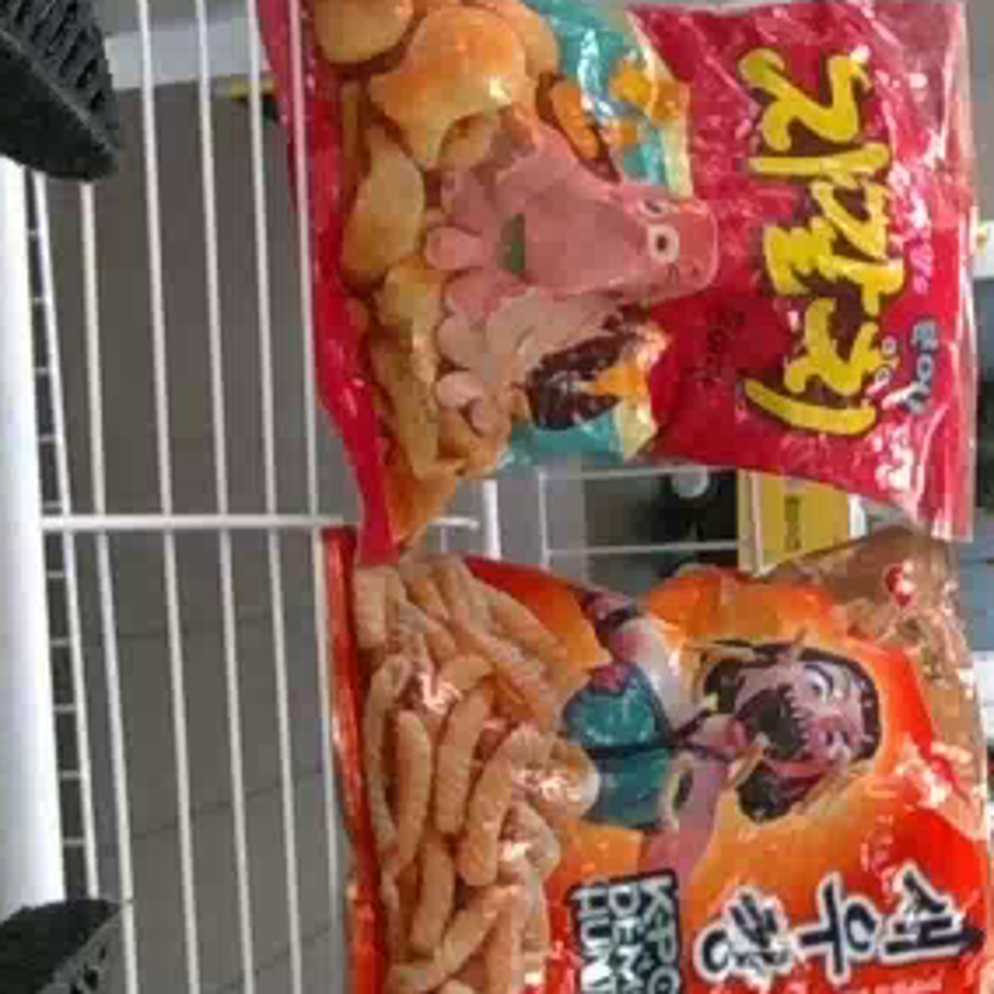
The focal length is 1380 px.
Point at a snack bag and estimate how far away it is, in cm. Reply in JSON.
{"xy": [621, 232], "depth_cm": 36.9}
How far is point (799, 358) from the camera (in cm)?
40.2
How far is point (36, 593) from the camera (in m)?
0.249
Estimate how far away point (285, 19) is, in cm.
36.9
